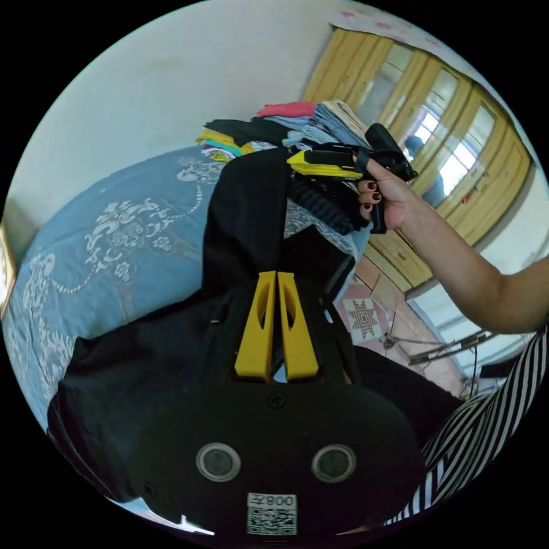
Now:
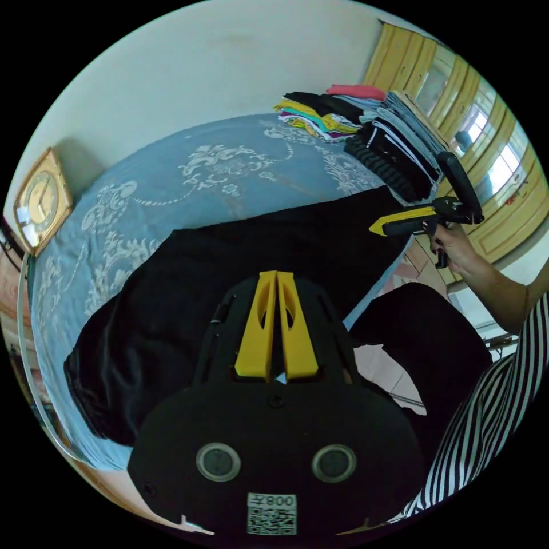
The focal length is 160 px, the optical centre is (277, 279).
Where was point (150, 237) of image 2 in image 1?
[65, 332]
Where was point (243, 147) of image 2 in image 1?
[148, 202]
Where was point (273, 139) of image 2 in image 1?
[185, 183]
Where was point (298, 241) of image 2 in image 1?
[178, 346]
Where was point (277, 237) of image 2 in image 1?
[157, 342]
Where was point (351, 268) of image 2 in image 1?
hidden
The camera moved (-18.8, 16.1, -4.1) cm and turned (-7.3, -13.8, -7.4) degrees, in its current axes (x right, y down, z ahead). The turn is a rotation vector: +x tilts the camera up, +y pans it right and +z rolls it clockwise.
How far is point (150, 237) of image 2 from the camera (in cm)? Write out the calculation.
Match in image 1: (65, 332)
Lens distortion: too large to triangulate
Depth ≈ 35.2 cm
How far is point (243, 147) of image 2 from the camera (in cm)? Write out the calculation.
Match in image 1: (148, 202)
Lens distortion: too large to triangulate
Depth ≈ 55.9 cm
